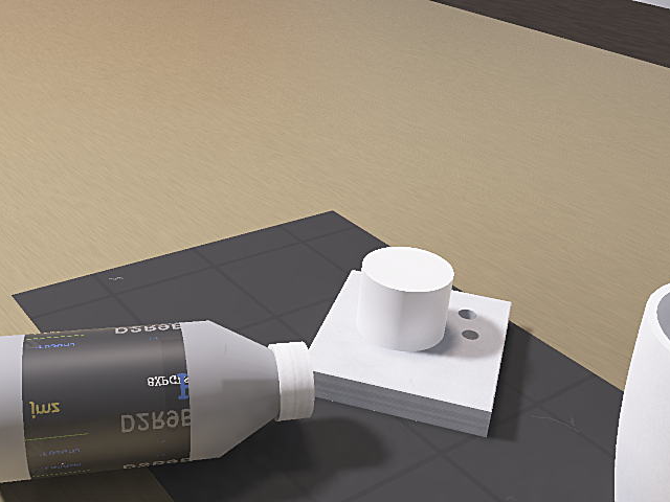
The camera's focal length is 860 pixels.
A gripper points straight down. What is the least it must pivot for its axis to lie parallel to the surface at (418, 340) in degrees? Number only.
0
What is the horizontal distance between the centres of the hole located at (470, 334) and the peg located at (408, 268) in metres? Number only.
0.033
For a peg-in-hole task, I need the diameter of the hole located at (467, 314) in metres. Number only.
0.009
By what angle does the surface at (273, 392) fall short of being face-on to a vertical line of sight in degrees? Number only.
71
